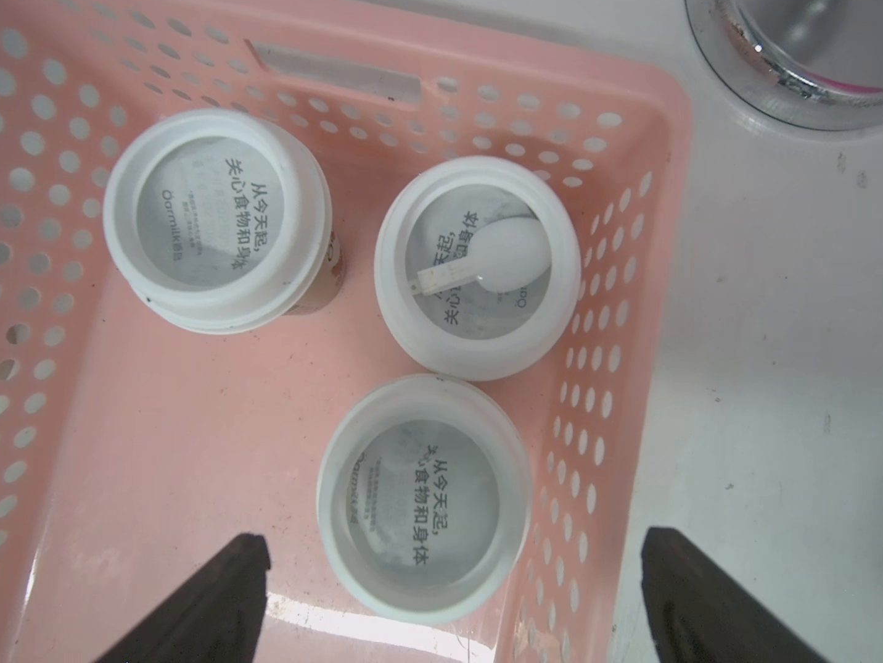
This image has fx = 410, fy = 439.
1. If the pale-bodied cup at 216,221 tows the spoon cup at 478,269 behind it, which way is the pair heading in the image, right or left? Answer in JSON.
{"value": "left"}
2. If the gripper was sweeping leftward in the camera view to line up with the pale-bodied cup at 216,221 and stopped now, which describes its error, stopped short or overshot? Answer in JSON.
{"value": "stopped short"}
